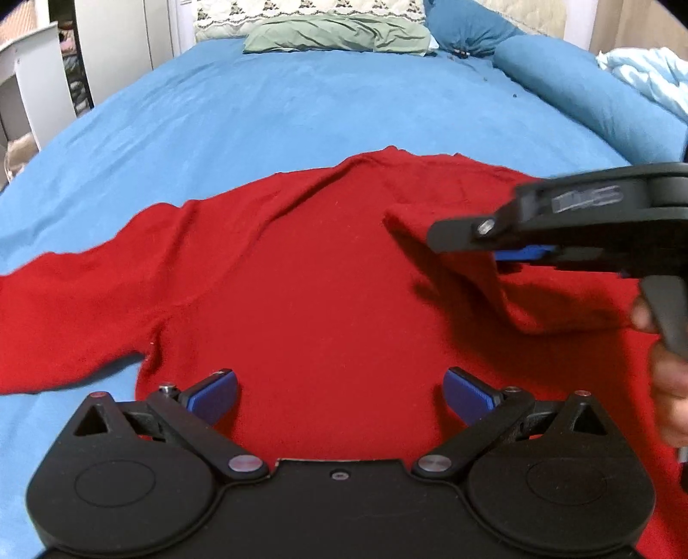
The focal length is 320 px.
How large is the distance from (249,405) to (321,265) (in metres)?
0.097

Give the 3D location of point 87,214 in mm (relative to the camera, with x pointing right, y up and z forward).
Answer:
(-246, 83, 229)

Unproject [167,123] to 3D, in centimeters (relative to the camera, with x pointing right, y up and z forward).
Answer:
(-25.0, 25.2, 35.7)

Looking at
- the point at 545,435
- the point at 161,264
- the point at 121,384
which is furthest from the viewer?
the point at 161,264

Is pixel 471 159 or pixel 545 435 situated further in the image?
pixel 471 159

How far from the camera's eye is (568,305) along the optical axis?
7.08 inches

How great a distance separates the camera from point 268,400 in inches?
5.72

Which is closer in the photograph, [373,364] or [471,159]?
[373,364]

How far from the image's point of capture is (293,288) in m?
0.188

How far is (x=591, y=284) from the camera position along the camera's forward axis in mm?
190

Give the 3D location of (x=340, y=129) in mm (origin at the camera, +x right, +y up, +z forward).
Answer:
(-2, 200, 339)

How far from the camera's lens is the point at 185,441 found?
0.222 feet

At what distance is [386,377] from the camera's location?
156 mm

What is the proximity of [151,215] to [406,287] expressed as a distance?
20.5 centimetres

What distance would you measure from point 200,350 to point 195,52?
114.4 centimetres

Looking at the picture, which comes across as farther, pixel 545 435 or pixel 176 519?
pixel 545 435

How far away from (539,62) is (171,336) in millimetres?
1034

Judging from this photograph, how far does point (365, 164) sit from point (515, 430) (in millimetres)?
265

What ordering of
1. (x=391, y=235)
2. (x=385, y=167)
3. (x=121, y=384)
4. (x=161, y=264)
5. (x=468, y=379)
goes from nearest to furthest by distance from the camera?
(x=468, y=379)
(x=121, y=384)
(x=161, y=264)
(x=391, y=235)
(x=385, y=167)

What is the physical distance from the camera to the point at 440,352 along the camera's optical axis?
0.166 m

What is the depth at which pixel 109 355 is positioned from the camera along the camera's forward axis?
5.78 inches

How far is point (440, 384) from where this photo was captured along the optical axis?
0.508 feet

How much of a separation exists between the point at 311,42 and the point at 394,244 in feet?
3.095
